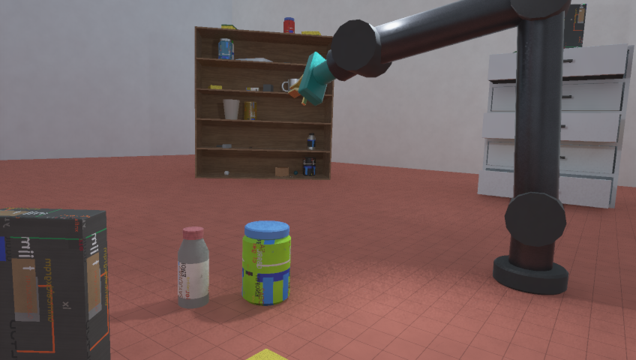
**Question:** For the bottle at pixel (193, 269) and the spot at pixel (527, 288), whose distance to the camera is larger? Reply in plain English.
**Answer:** From the camera's viewpoint, the farther of the bottle at pixel (193, 269) and the spot at pixel (527, 288) is the spot at pixel (527, 288).

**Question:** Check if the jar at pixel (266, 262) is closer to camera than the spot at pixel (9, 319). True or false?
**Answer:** false

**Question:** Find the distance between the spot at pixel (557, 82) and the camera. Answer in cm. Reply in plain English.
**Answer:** The camera sees the spot at pixel (557, 82) at a depth of 67.6 cm.

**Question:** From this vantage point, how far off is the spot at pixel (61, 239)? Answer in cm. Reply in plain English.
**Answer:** In camera coordinates, the spot at pixel (61, 239) has a depth of 33.4 cm.

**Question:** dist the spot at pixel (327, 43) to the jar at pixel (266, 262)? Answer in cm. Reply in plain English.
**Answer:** The distance separating the spot at pixel (327, 43) and the jar at pixel (266, 262) is roughly 197.0 cm.

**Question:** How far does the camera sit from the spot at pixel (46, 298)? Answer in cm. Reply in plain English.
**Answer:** The estimated depth of the spot at pixel (46, 298) from the camera is 34.0 cm.

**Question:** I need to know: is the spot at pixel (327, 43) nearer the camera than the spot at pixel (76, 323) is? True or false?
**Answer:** false

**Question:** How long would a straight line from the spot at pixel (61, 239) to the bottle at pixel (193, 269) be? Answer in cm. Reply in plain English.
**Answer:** The 3D distance between the spot at pixel (61, 239) and the bottle at pixel (193, 269) comes to 26.5 cm.

